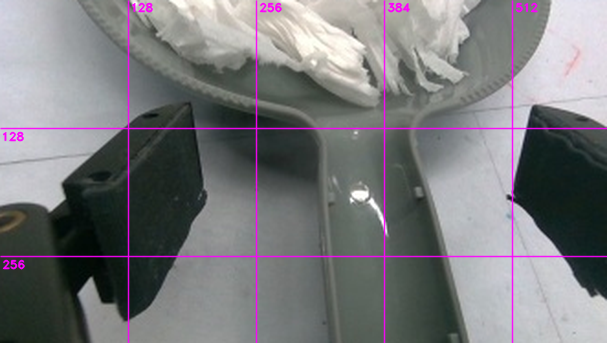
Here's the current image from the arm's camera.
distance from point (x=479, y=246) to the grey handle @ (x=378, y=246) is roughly 6.0 cm
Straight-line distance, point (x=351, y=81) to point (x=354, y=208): 5.7 cm.
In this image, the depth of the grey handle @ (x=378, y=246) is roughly 8.8 cm.
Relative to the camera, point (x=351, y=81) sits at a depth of 13.2 cm.
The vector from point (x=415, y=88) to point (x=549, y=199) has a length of 6.7 cm.
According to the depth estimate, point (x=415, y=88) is 13.9 cm from the camera.
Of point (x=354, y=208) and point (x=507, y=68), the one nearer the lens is point (x=354, y=208).
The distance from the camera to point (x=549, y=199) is 8.4 cm.
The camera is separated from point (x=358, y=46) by 13.6 cm.
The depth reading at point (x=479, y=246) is 13.0 cm.
